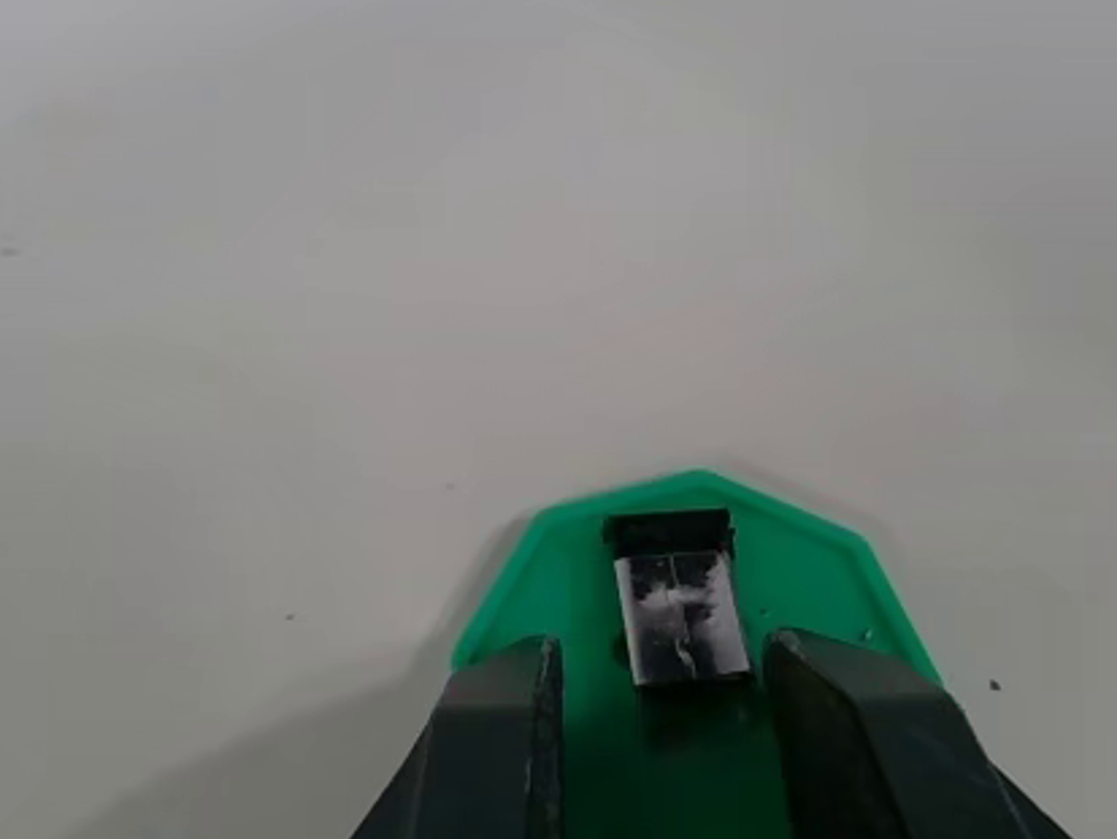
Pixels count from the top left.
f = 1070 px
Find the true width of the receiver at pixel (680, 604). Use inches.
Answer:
0.5 inches.
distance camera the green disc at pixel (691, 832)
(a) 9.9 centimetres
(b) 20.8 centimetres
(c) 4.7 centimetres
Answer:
(a)
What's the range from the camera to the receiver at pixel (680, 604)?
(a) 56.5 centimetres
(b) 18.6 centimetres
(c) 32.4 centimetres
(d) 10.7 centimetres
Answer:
(d)
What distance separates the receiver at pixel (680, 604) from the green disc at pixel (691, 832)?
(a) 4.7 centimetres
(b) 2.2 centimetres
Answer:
(b)
